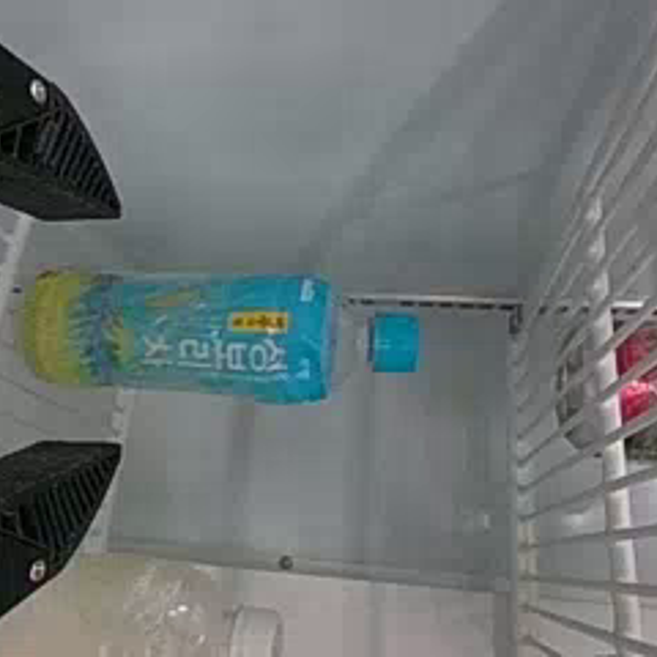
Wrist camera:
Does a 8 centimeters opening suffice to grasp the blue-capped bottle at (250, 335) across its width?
Yep

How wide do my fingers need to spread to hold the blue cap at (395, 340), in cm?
2.2 centimeters

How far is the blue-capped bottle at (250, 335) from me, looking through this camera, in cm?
28.1 centimeters

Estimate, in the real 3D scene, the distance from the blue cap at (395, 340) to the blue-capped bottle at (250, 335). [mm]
70 millimeters

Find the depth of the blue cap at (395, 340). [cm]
28.7 centimeters

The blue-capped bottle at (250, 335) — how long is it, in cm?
19.6 centimeters

